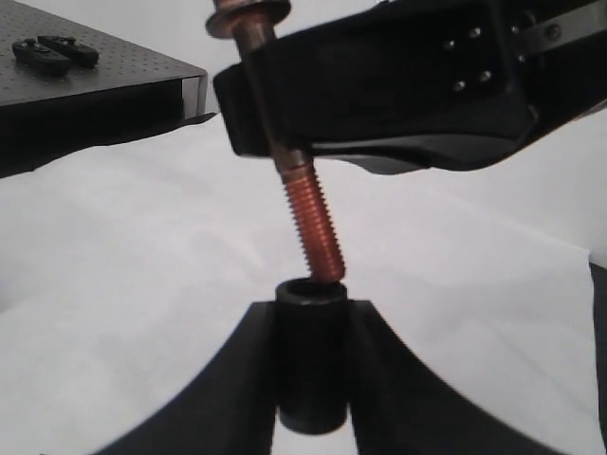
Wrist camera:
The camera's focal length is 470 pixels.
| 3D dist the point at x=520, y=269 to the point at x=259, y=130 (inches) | 20.9 |
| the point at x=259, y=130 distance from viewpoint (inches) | 4.1 |
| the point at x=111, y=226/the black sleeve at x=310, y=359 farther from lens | point at x=111, y=226 |
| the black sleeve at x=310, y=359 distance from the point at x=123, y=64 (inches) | 29.8 |
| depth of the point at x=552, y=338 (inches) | 17.9 |
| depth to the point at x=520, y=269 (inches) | 21.8 |
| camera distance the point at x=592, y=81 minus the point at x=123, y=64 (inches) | -24.9 |
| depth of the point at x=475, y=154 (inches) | 5.1 |
